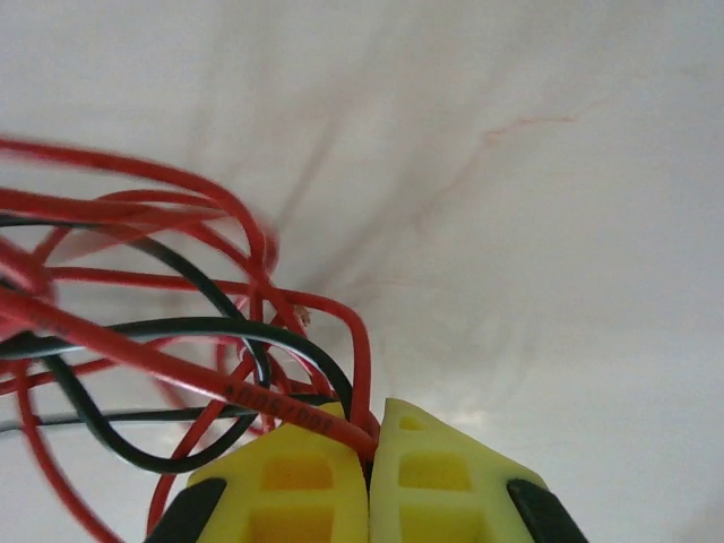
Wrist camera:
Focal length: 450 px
Input: Measured from the camera, is point [386, 466] farther than point [496, 294]?
Output: No.
Input: Quick check: how far is point [200, 304] from point [386, 466], in centimeters? Digits only.
Output: 7.9
Input: which is deeper point [397, 459] or point [715, 302]
Output: point [715, 302]
